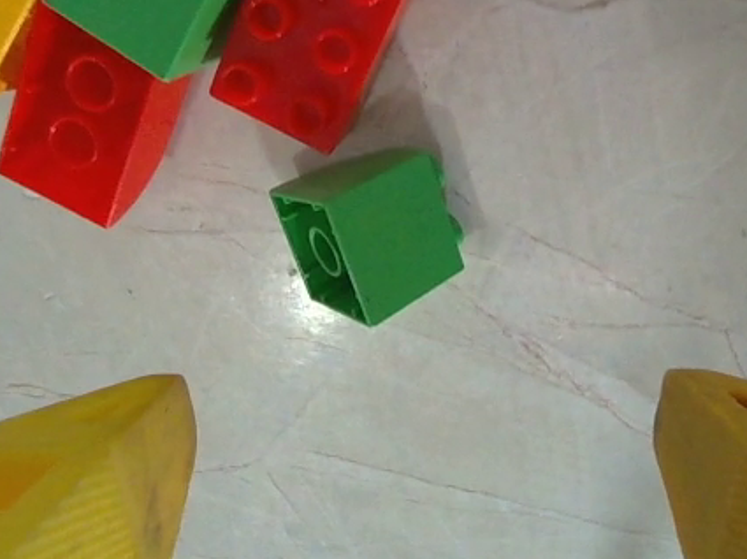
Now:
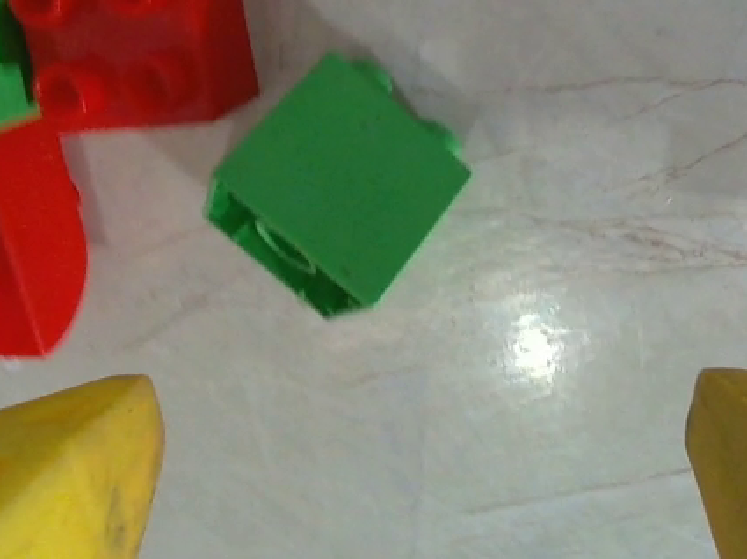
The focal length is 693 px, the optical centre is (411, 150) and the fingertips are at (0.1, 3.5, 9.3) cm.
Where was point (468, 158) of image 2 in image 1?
[463, 252]
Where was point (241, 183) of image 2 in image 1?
[330, 203]
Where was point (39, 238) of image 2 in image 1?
[147, 146]
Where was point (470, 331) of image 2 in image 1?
[392, 345]
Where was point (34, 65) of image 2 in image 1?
[226, 48]
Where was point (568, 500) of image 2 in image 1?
[385, 474]
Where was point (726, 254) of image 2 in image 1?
[573, 383]
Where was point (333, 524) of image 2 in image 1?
[214, 417]
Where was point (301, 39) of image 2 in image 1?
[401, 118]
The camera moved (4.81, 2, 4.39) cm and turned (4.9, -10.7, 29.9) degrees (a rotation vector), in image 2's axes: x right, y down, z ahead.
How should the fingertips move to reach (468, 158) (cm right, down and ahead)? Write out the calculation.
Match in image 1: (463, 252)
Lens distortion: small
Corrected for the turn = (463, 252) rotated by (-4.9, 10.7, -29.9) degrees = (655, 240)
Shift in x = 655 - 468 = 187 px
Pixels from centre = 655 - 411 = 244 px
Depth = (focal length * move right - pixels from centre * move ahead) / shift = (693 * 4.81 - 244 * 4.39) / 187 = (3333.33 - 1071.16) / 187 = 2262.17 / 187 = 12.1 cm
Right of the camera = (x - centre x) * depth / focal length = (468 - 411) * 12.1 / 693 = 1.0 cm
Down from the camera = (y - centre y) * depth / focal length = (158 - 150) * 12.1 / 693 = 0.1 cm
From the fingertips = (right, down, depth) - fingertips = (1.0, 0.1, 12.1) - (0.1, 3.5, 9.3) = (0.9, -3.4, 2.8) cm
Between the fingers? no
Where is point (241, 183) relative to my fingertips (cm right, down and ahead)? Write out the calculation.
Match in image 1: (330, 203)
Lens distortion: small
Corrected for the turn = (330, 203) rotated by (-4.9, 10.7, -29.9) degrees = (507, 261)
Shift in x = 507 - 241 = 266 px
Pixels from centre = 507 - 411 = 96 px
Depth = (focal length * move right - pixels from centre * move ahead) / shift = (693 * 4.81 - 96 * 4.39) / 266 = (3333.33 - 421.44) / 266 = 2911.89 / 266 = 10.9 cm
Right of the camera = (x - centre x) * depth / focal length = (241 - 411) * 10.9 / 693 = -2.7 cm
Down from the camera = (y - centre y) * depth / focal length = (183 - 150) * 10.9 / 693 = 0.5 cm
From the fingertips = (right, down, depth) - fingertips = (-2.7, 0.5, 10.9) - (0.1, 3.5, 9.3) = (-2.8, -3.0, 1.6) cm
Between the fingers? no
